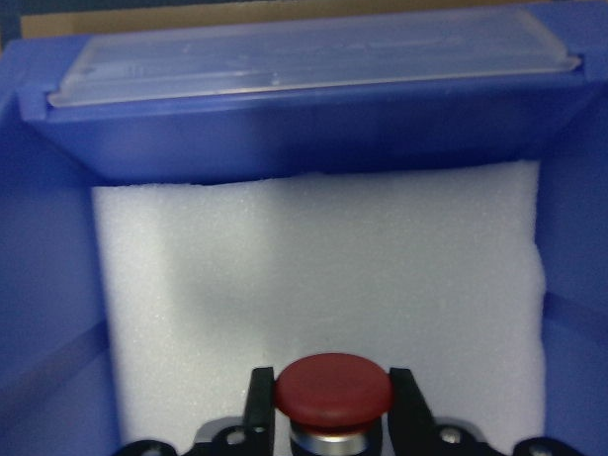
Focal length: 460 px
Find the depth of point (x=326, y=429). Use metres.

about 0.127 m

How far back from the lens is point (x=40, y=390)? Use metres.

about 0.141 m

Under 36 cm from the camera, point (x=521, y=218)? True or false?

true

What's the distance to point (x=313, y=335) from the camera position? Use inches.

about 7.3 in

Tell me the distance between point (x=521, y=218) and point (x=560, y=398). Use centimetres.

about 7.0 cm

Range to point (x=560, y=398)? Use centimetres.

about 17.4 cm

